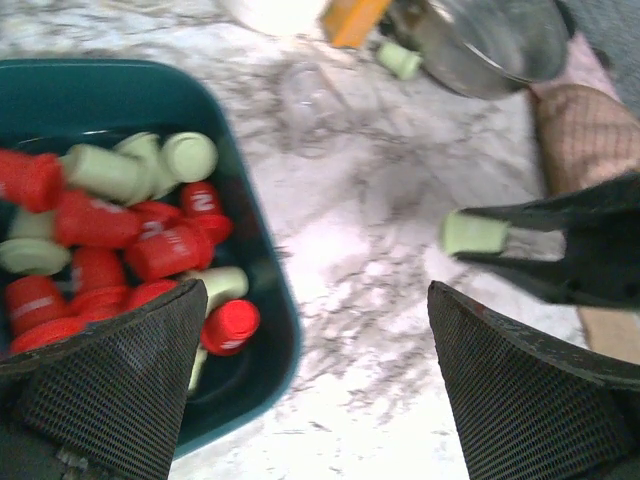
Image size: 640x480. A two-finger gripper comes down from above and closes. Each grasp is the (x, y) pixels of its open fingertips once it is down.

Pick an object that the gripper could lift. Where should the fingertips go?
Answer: [[275, 102], [338, 114]]

